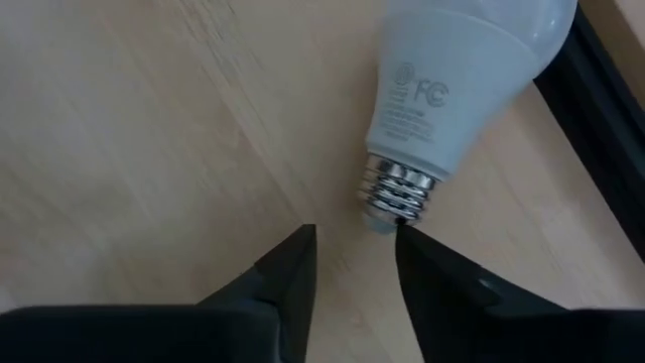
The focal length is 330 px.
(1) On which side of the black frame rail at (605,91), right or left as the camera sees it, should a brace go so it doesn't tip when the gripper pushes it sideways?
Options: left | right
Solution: right
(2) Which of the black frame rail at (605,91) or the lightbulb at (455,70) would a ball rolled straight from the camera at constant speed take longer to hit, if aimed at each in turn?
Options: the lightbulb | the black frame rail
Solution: the black frame rail
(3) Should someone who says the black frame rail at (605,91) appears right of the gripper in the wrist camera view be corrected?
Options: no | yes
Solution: no
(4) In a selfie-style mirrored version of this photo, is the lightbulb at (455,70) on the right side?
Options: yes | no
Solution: no
